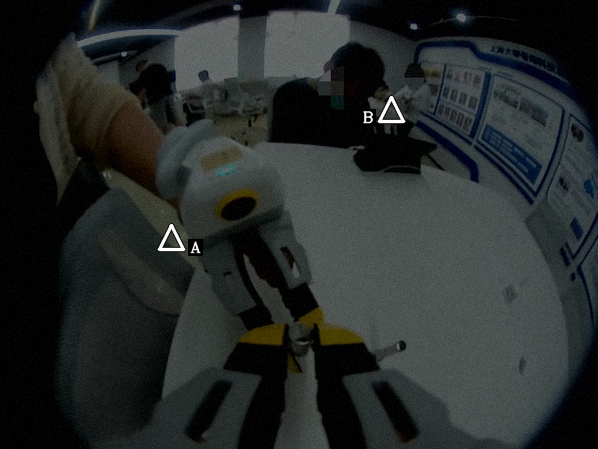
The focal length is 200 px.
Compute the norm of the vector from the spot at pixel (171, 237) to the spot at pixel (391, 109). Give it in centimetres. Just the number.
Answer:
242.7
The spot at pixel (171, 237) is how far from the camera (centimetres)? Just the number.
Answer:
129.6
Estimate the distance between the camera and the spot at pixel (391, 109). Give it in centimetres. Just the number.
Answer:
166.8
